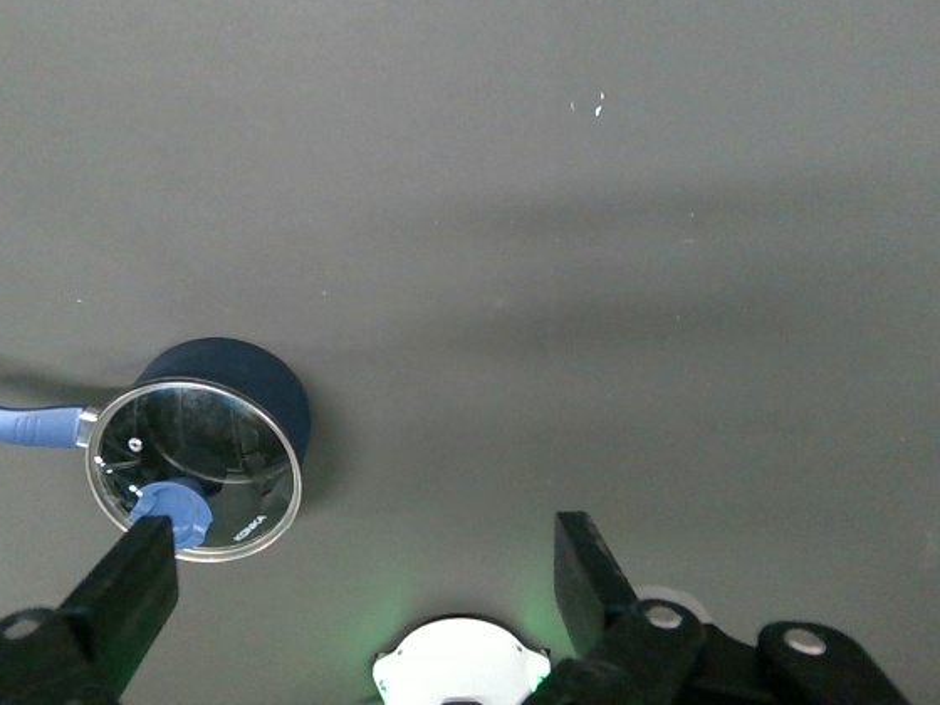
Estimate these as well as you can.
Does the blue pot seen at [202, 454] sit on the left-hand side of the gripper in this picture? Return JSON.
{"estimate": true}
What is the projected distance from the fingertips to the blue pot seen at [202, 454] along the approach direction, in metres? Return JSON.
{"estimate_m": 0.349}
